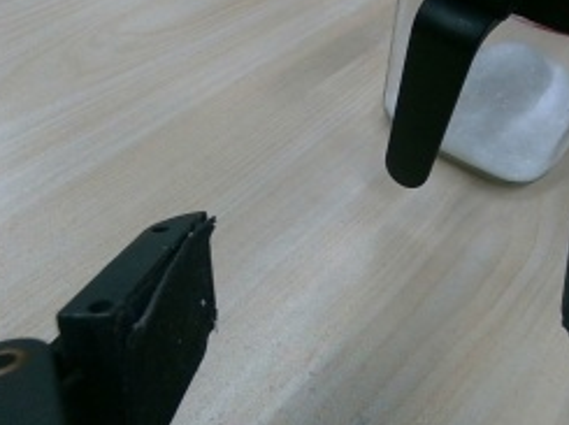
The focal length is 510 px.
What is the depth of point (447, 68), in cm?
13.2
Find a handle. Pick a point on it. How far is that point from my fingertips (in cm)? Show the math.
Where the fingertips would meet: at (393, 238), depth ≈ 11.4 cm
Handle: at (451, 24), depth ≈ 12.8 cm
Forward = object depth - fingertip depth = 12.8 - 11.4 = 1.4 cm
Right of the fingertips ≈ 1.6 cm
Down from the fingertips ≈ -5.3 cm
Distance = √(forward² + right² + down²) = √(1.4² + 1.6² + (-5.3)²) = 5.7 cm
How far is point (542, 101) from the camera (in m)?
0.162
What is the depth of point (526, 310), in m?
0.161
